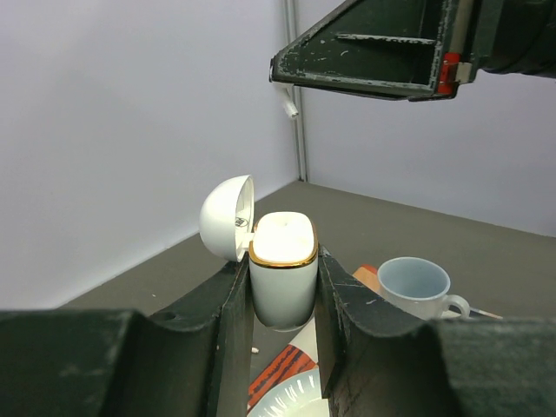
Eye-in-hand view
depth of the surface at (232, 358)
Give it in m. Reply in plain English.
The distance from the camera to the surface at (232, 358) is 0.076 meters.
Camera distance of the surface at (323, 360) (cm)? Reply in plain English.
From where the picture was taken, the surface at (323, 360) is about 10.2 centimeters away.
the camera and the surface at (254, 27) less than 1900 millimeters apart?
Yes
